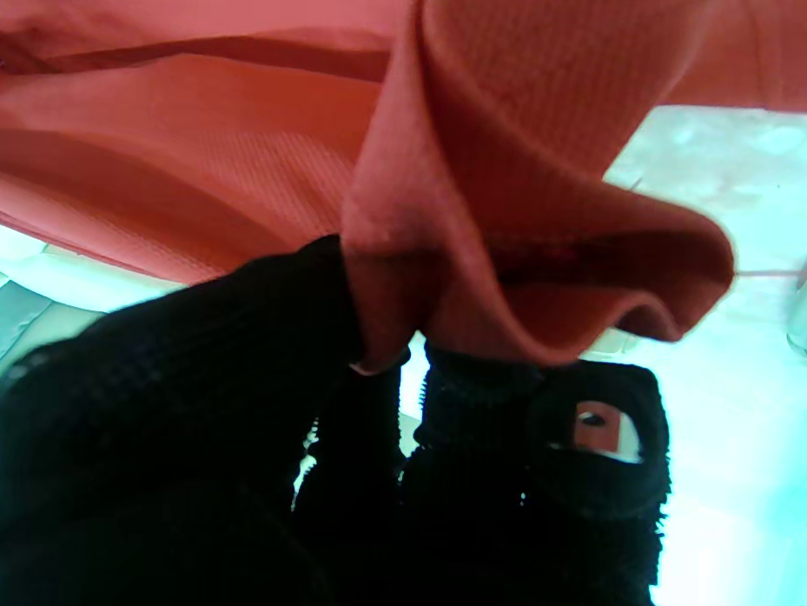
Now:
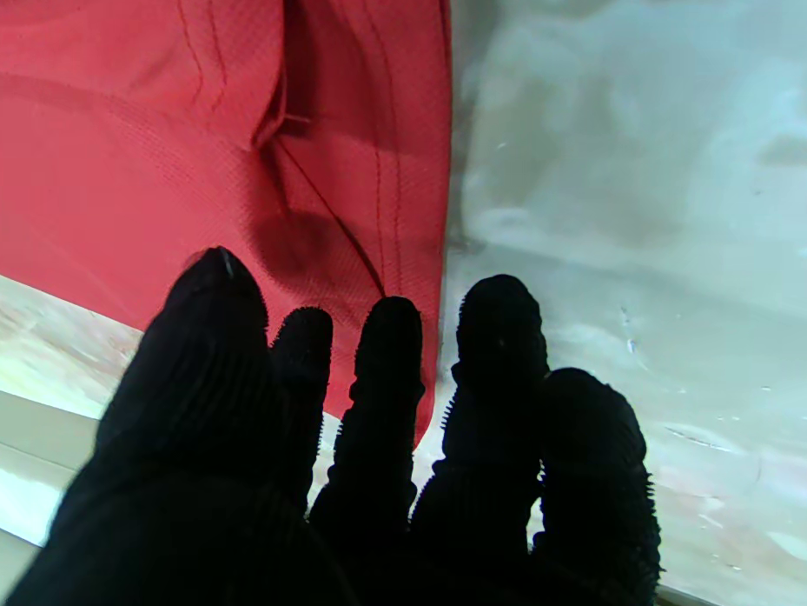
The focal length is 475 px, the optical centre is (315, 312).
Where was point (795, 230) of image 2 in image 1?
out of view
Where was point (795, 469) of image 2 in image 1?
out of view
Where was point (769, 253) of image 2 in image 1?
out of view
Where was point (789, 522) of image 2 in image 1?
out of view
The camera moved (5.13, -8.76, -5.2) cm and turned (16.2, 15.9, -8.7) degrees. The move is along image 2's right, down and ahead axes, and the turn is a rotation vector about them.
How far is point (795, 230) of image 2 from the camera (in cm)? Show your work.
Match in image 1: out of view, so can't triangulate
Depth ≈ 9.6 cm
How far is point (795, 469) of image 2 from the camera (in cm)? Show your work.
Match in image 1: out of view, so can't triangulate
Depth ≈ 14.2 cm
